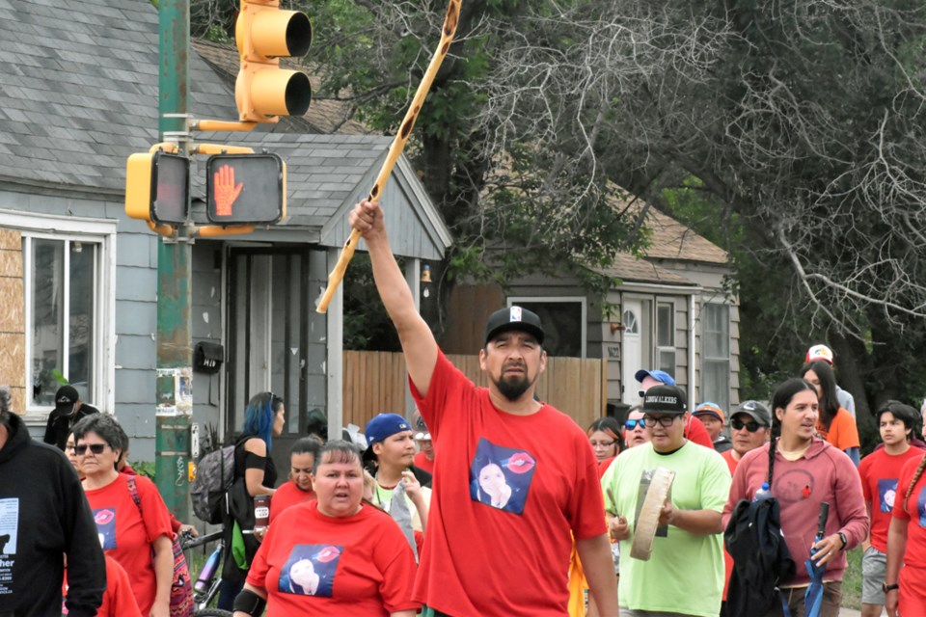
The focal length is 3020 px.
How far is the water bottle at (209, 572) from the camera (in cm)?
1999.4
